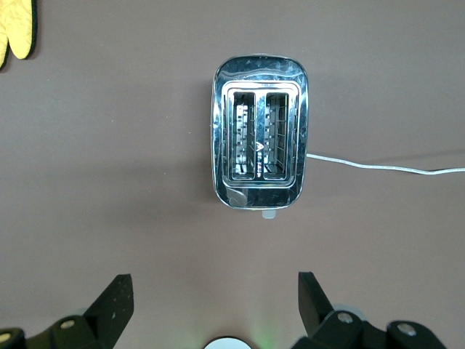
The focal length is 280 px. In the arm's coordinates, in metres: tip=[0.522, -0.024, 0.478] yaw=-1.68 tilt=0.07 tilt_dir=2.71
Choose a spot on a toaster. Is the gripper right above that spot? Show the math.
Toaster: pixel (259, 130)
Spot straight below the gripper: (229, 179)
Gap right in the image ≈ 0.048 m
Gap up in the image ≈ 0.078 m
Image right, in the arm's axes = (cos(yaw), sin(yaw)) = (cos(-1.68), sin(-1.68)) = (-0.109, -0.994)
Image up, in the arm's axes = (-sin(yaw), cos(yaw)) = (0.994, -0.109)
Move = gap right × image right + gap up × image up = 0.048 × (-0.109, -0.994) + 0.078 × (0.994, -0.109) = (0.072, -0.056) m
Goal = tip + move = (0.522, -0.024) + (0.072, -0.056) = (0.594, -0.080) m
Length of the move = √(0.072² + (-0.056)²) = 0.091 m
Lined up (within 0.02 m)? 0.091 ≥ 0.02, so no
